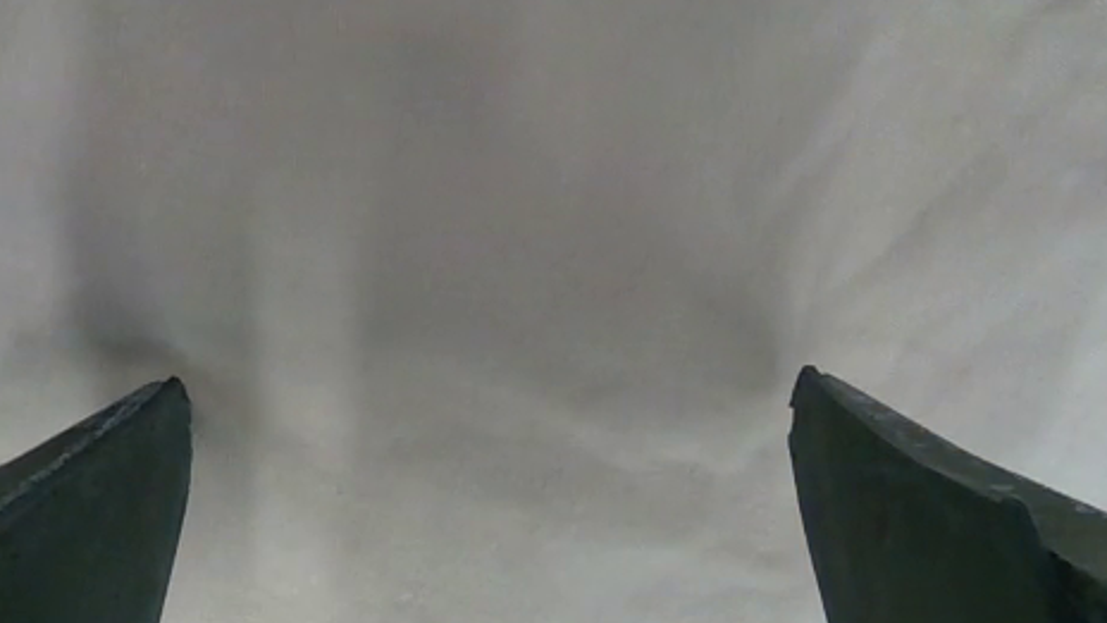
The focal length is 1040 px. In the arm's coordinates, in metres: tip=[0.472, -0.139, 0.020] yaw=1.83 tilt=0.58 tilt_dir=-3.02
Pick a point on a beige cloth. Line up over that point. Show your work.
Beige cloth: at (464, 70)
Going straight down, the gripper lands at: (489, 392)
Gap right in the picture ≈ -0.004 m
Gap up in the picture ≈ 0.047 m
Picture right, in the arm's axes = (cos(yaw), sin(yaw)) = (cos(1.83), sin(1.83)) = (-0.256, 0.967)
Picture up, in the arm's axes = (-sin(yaw), cos(yaw)) = (-0.967, -0.256)
Move = gap right × picture right + gap up × picture up = -0.004 × (-0.256, 0.967) + 0.047 × (-0.967, -0.256) = (-0.044, -0.016) m
Target = tip + move = (0.472, -0.139) + (-0.044, -0.016) = (0.428, -0.155) m
Length of the move = √((-0.044)² + (-0.016)²) = 0.047 m
Lined up before the move (within 0.02 m)? 0.047 ≥ 0.02, so no
